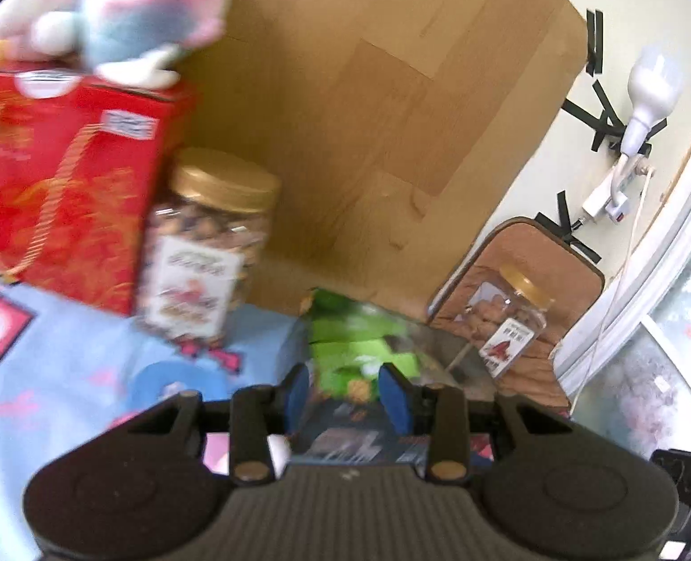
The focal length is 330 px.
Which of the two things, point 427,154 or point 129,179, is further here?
point 427,154

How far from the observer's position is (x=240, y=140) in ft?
1.03

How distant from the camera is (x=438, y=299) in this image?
1.600 feet

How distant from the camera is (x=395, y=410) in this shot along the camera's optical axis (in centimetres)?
11.0

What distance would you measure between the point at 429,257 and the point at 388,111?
0.679 ft

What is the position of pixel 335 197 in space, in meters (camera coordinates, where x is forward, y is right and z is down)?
(0.372, -0.011, -0.095)

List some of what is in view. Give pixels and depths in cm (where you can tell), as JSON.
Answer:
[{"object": "brown mat", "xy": [542, 254], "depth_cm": 45.0}, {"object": "red carton", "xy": [64, 187]}, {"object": "dark box", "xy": [341, 446], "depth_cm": 22.9}, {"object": "green snack packet", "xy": [357, 381]}, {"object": "gold-lidded nut jar", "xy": [203, 254], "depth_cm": 22.7}, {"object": "plush toy", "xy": [132, 27]}]

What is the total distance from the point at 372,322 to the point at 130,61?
31.0 cm

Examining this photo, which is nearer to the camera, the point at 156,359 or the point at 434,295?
the point at 156,359

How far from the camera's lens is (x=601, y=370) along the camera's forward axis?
53.7cm

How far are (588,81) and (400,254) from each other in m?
0.39

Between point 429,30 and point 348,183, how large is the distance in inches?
7.83

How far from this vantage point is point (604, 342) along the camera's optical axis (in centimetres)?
53.8

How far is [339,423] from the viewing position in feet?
0.70

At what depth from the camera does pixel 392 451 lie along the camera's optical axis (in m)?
0.24

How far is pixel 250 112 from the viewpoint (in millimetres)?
298

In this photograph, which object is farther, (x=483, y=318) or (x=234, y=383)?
(x=483, y=318)

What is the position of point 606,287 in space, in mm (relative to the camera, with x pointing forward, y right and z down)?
(556, 564, 10)
